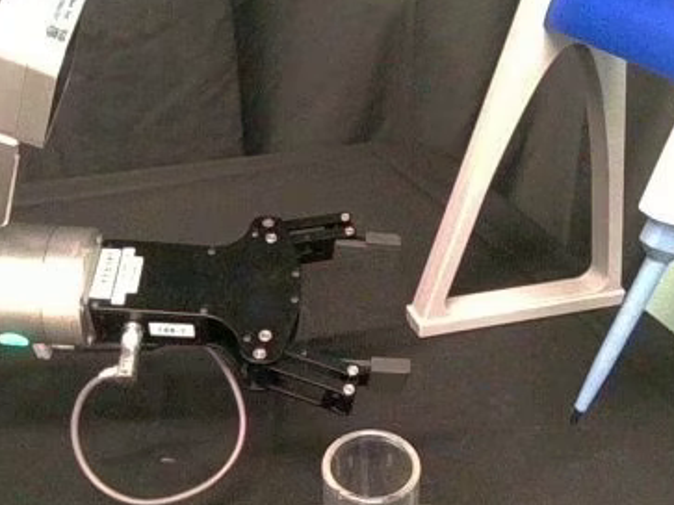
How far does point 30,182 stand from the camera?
715mm

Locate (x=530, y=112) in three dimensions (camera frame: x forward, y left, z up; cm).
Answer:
(81.9, -21.0, 15.2)

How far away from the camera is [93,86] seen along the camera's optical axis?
698mm

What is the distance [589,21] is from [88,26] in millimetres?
462

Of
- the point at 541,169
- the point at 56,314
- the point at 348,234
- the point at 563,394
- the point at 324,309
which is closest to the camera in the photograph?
the point at 56,314

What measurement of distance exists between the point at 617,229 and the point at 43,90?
16.16 inches

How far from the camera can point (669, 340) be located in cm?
51.1

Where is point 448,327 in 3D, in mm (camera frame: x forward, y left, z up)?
(509, -77, -53)

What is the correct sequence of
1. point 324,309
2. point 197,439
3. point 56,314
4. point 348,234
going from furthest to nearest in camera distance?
point 324,309, point 197,439, point 348,234, point 56,314

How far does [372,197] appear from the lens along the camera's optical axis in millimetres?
699

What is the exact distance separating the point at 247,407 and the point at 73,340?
134 mm

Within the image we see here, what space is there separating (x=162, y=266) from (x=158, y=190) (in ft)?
1.258

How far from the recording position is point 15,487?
374 mm

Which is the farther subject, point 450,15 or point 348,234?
point 450,15

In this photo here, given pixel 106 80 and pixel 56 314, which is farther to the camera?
pixel 106 80

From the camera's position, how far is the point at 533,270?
0.591m

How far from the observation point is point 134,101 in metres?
0.715

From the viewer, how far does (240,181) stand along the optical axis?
729 mm

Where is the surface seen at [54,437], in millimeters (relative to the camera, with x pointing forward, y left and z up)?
(408, 162, -106)

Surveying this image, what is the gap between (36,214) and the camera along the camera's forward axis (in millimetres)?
664

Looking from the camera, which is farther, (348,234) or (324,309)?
(324,309)

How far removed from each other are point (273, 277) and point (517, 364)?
213 millimetres

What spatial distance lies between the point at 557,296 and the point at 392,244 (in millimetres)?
208
